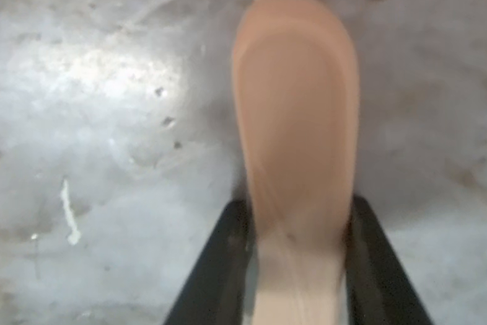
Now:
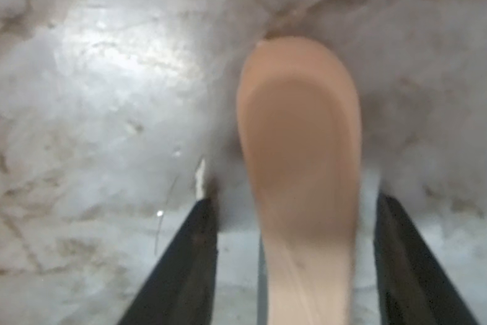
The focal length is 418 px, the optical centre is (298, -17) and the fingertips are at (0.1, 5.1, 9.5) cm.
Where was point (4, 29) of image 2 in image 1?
out of view
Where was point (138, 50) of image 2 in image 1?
out of view
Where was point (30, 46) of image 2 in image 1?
out of view
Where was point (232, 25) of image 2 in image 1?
[66, 45]
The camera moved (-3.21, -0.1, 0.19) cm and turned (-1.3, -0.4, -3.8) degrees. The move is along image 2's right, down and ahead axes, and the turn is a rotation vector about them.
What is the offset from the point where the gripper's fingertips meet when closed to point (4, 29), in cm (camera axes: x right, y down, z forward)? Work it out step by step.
Match in image 1: out of view, so can't triangulate
Estimated depth ≈ 8.1 cm
Right of the camera = (x - centre x) * depth / focal length = (4 - 298) * 8.1 / 418 = -5.7 cm
Down from the camera = (y - centre y) * depth / focal length = (29 - (-17)) * 8.1 / 418 = 0.9 cm
From the fingertips = (right, down, depth) - fingertips = (-5.7, 0.9, 8.1) - (0.1, 5.1, 9.5) = (-5.8, -4.2, -1.4) cm
Would closing now pinch that exact spot? no
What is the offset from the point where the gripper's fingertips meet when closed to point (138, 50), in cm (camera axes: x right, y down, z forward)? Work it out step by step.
Match in image 1: out of view, so can't triangulate
Estimated depth ≈ 8.1 cm
Right of the camera = (x - centre x) * depth / focal length = (138 - 298) * 8.1 / 418 = -3.1 cm
Down from the camera = (y - centre y) * depth / focal length = (50 - (-17)) * 8.1 / 418 = 1.3 cm
From the fingertips = (right, down, depth) - fingertips = (-3.1, 1.3, 8.1) - (0.1, 5.1, 9.5) = (-3.2, -3.8, -1.4) cm
Would closing now pinch that exact spot? no
